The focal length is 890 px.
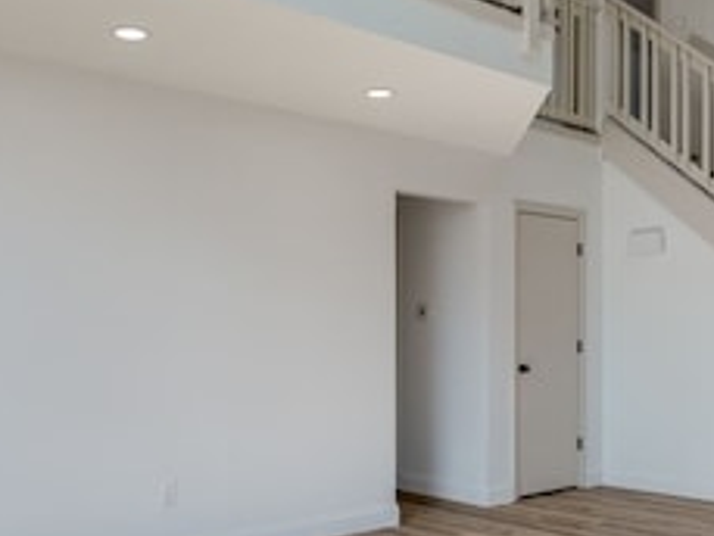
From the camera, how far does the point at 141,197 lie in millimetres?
4259

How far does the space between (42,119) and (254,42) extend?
3.42 feet

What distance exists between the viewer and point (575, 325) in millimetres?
6568

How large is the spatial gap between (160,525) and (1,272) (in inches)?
56.6

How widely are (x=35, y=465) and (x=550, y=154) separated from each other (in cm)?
410

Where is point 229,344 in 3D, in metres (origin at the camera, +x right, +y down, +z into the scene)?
(-0.67, 0.40, 4.57)

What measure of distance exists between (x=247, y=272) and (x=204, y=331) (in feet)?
1.36

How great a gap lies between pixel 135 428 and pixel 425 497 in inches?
103

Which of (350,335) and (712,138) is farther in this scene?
(712,138)

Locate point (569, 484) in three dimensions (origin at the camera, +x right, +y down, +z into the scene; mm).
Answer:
(1521, 1580, 6401)

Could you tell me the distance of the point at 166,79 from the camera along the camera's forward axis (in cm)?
427

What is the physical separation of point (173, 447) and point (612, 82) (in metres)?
4.41

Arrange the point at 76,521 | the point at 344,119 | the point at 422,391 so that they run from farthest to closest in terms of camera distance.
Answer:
1. the point at 422,391
2. the point at 344,119
3. the point at 76,521

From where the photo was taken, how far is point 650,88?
691 centimetres

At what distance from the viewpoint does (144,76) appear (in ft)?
13.8

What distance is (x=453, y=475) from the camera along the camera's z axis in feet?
19.8

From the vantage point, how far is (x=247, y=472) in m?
4.62

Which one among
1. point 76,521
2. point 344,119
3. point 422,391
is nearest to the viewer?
point 76,521

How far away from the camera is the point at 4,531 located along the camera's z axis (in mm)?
3735

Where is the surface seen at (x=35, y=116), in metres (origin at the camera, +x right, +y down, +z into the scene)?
(-1.42, -0.66, 3.93)

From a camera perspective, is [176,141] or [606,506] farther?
[606,506]

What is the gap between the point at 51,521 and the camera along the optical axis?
388 cm

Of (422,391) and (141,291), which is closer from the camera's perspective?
(141,291)
